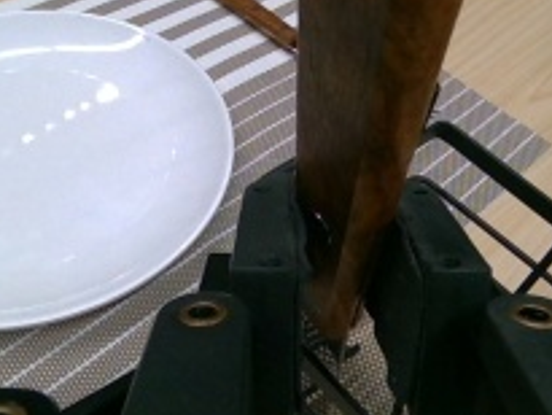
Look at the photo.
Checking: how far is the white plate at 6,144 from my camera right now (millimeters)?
Roughly 299 mm.
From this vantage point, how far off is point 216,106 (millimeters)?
Roughly 313 mm.
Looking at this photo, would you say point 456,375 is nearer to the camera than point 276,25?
Yes.
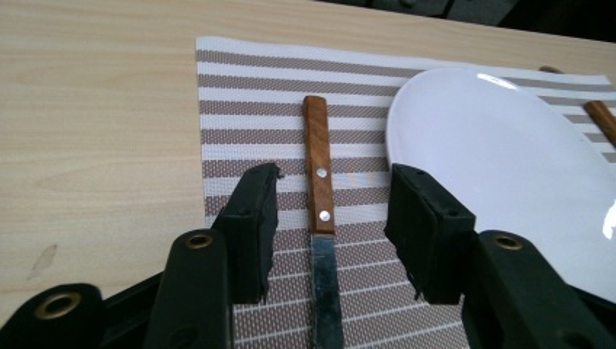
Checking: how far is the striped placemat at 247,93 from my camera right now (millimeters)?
Roughly 215 mm.
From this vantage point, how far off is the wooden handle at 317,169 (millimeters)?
Roughly 189 mm.
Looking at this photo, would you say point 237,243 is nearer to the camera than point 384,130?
Yes.
